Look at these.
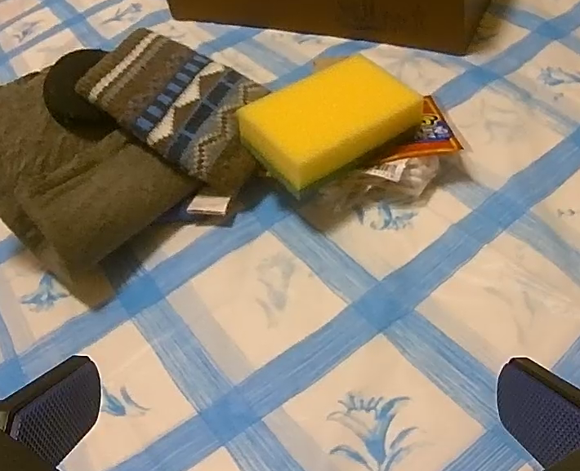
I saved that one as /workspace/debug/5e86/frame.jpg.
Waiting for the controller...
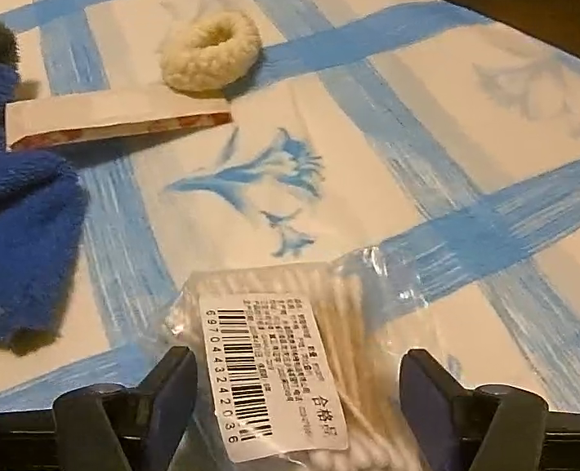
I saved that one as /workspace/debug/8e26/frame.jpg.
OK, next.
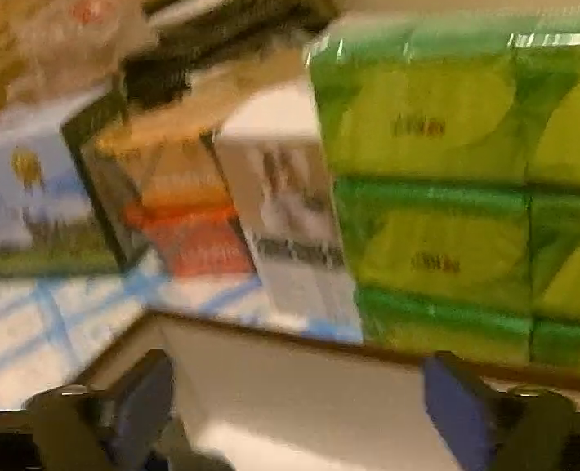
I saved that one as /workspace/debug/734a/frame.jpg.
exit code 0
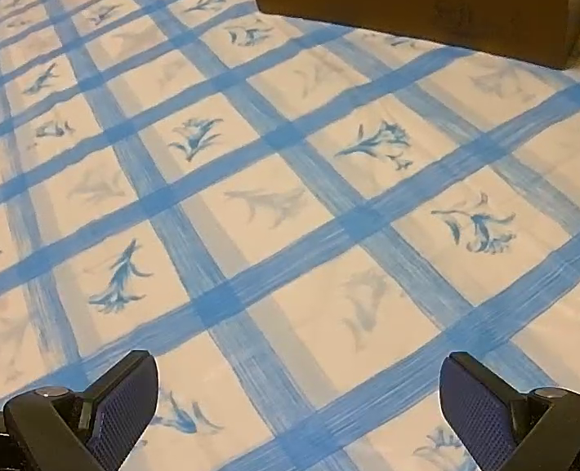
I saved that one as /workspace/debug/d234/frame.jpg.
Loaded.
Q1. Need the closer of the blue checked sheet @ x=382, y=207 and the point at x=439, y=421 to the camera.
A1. The point at x=439, y=421.

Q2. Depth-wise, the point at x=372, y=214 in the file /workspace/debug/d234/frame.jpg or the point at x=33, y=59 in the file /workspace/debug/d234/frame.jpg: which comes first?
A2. The point at x=372, y=214 in the file /workspace/debug/d234/frame.jpg.

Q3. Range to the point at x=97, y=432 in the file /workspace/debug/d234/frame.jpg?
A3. Roughly 9.6 centimeters.

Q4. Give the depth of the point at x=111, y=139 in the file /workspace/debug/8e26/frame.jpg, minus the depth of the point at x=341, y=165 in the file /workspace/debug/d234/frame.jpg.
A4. -21.6 centimeters.

